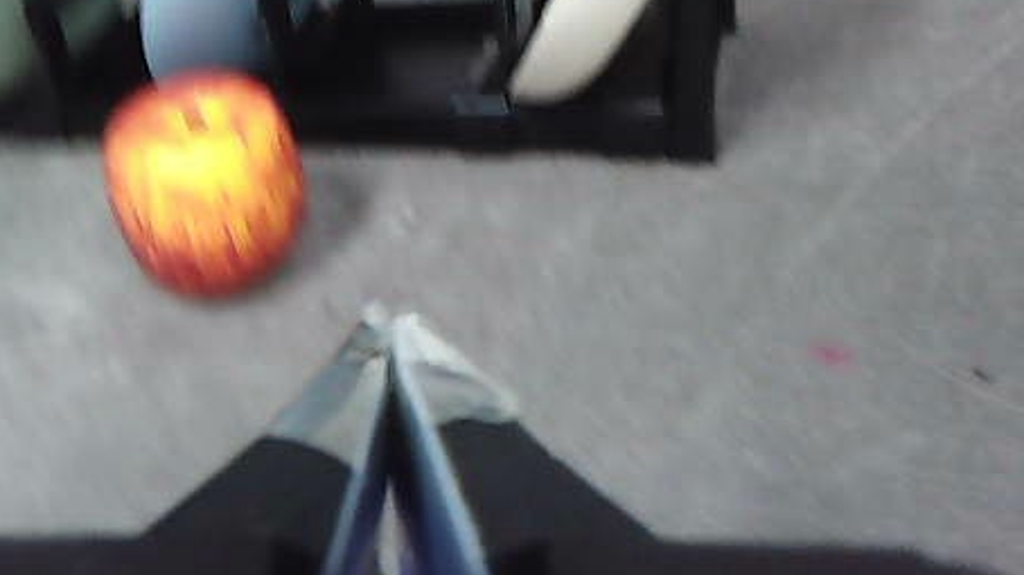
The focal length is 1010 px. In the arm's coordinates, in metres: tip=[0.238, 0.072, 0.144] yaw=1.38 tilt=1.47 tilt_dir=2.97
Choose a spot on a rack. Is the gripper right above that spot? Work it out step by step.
Rack: pixel (420, 71)
Going straight down, the gripper lands: below the image
Gap right in the image ≈ -0.005 m
Gap up in the image ≈ 0.336 m
Image right, in the arm's axes = (cos(yaw), sin(yaw)) = (cos(1.38), sin(1.38)) = (0.190, 0.982)
Image up, in the arm's axes = (-sin(yaw), cos(yaw)) = (-0.982, 0.190)
Move = gap right × image right + gap up × image up = -0.005 × (0.190, 0.982) + 0.336 × (-0.982, 0.190) = (-0.331, 0.059) m
Target = tip + move = (0.238, 0.072) + (-0.331, 0.059) = (-0.093, 0.131) m
Distance to move = √((-0.331)² + 0.059²) = 0.336 m
Lined up (within 0.02 m)? 0.336 ≥ 0.02, so no
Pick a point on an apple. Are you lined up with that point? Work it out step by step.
Apple: pixel (206, 183)
Going straight down, the gripper lands: below the image
Gap right in the image ≈ -0.075 m
Gap up in the image ≈ 0.186 m
Image right, in the arm's axes = (cos(yaw), sin(yaw)) = (cos(1.38), sin(1.38)) = (0.190, 0.982)
Image up, in the arm's axes = (-sin(yaw), cos(yaw)) = (-0.982, 0.190)
Move = gap right × image right + gap up × image up = -0.075 × (0.190, 0.982) + 0.186 × (-0.982, 0.190) = (-0.197, -0.038) m
Target = tip + move = (0.238, 0.072) + (-0.197, -0.038) = (0.041, 0.034) m
Distance to move = √((-0.197)² + (-0.038)²) = 0.201 m
Lined up (within 0.02 m)? 0.201 ≥ 0.02, so no
